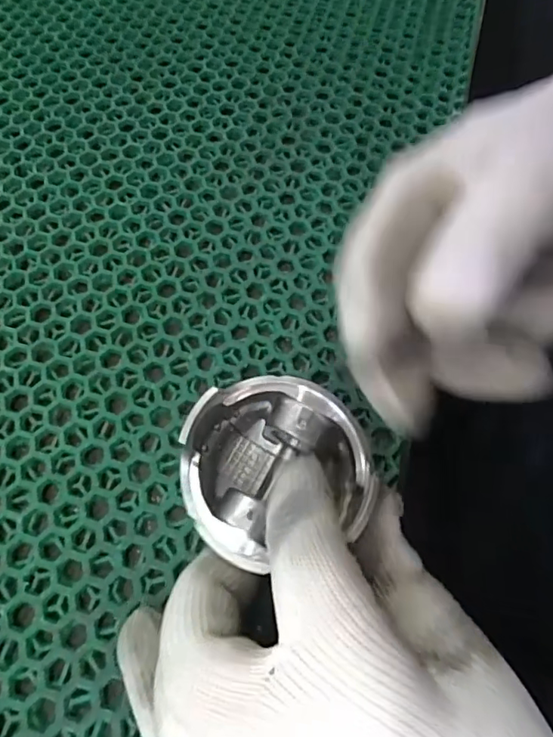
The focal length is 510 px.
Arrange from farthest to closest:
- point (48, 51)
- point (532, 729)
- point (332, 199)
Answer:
point (48, 51) → point (332, 199) → point (532, 729)

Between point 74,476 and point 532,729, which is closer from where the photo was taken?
point 532,729

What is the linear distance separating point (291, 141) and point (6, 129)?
0.545 feet

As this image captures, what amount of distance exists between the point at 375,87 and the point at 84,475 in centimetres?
27.2

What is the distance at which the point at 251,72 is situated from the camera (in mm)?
297

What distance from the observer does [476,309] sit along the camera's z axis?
140 mm

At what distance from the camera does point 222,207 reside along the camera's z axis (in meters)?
0.27

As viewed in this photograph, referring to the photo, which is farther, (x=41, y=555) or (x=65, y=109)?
(x=65, y=109)

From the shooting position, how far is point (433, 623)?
162 mm

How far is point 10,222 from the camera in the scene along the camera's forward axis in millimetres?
256

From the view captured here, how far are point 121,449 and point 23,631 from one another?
0.07 metres

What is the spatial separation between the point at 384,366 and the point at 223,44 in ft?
0.91

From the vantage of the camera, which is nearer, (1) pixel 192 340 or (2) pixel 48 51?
(1) pixel 192 340

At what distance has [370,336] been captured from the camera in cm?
14.2

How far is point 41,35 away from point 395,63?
23.2 cm

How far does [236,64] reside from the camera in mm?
299

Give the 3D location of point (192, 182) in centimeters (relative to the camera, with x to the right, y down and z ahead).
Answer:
(-4.7, -10.4, 26.8)

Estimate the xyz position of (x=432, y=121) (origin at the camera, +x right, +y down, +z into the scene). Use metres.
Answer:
(0.093, -0.149, 0.287)

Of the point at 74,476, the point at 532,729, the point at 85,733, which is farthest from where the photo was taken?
the point at 74,476

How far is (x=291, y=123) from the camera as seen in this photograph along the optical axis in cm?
28.5

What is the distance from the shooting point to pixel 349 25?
1.030ft

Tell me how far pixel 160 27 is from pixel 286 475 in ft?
1.00

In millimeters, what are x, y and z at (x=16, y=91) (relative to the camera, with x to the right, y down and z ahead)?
(-158, -169, 286)
